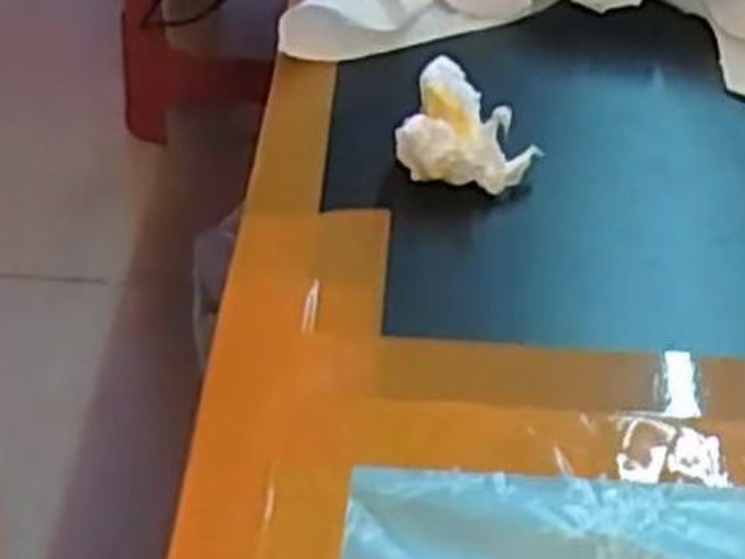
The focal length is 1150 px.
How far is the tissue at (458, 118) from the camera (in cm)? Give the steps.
Edges: (420, 73), (531, 167)
Real size ≈ 4.8 cm
Size in the image = √((531 - 420)² + (167 - 73)²) = 145 px
Depth = focal length × real size / size in the image = 1150 × 4.8 / 145 = 38.1 cm
